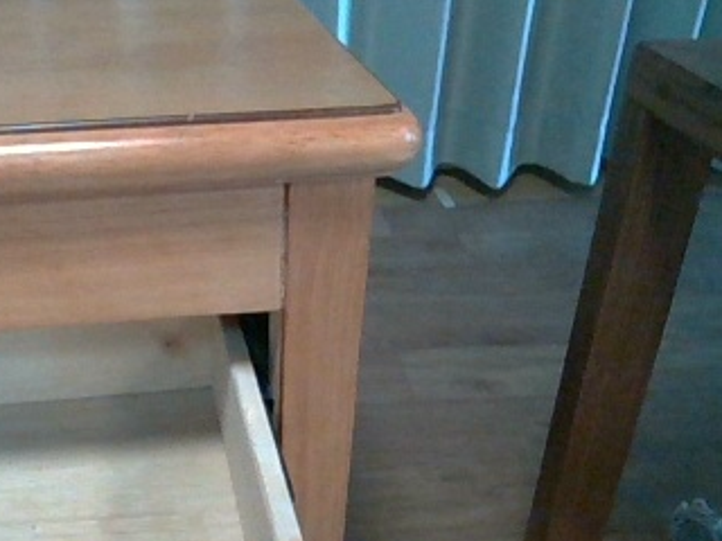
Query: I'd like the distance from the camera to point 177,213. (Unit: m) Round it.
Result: 0.37 metres
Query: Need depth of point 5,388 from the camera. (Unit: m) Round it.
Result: 0.49 metres
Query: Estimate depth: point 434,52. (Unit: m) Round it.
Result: 1.51 metres
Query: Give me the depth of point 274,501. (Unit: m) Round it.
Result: 0.35 metres
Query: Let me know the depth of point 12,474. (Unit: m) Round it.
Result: 0.44 metres
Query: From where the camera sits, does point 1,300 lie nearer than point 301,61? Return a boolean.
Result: true
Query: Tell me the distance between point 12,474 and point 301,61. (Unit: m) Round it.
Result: 0.26 metres
